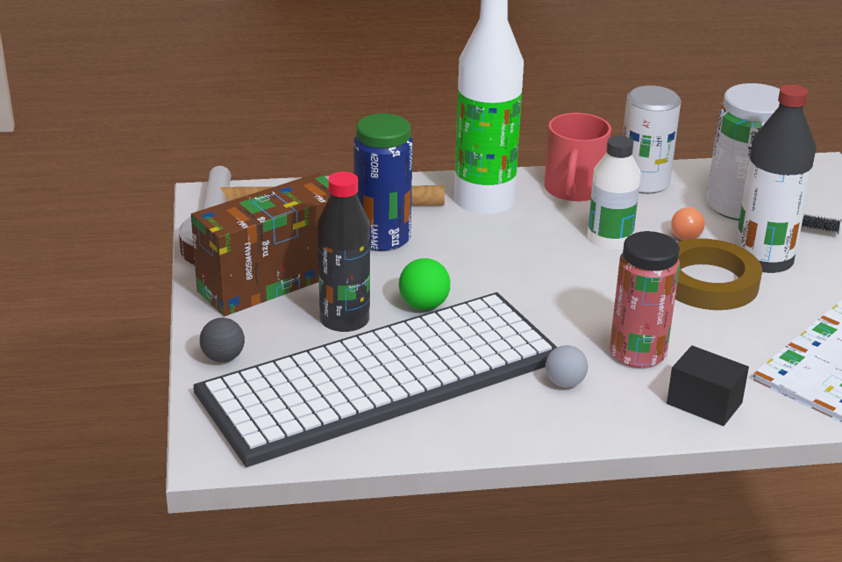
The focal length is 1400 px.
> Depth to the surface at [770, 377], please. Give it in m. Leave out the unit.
1.42
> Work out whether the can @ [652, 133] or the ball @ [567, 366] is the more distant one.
can
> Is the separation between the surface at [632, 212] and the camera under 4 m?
Yes
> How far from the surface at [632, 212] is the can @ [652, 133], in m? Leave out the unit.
0.13
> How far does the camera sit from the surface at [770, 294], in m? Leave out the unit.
1.57
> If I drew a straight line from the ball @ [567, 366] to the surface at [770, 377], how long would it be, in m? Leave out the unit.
0.21
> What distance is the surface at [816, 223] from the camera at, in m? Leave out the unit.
1.67
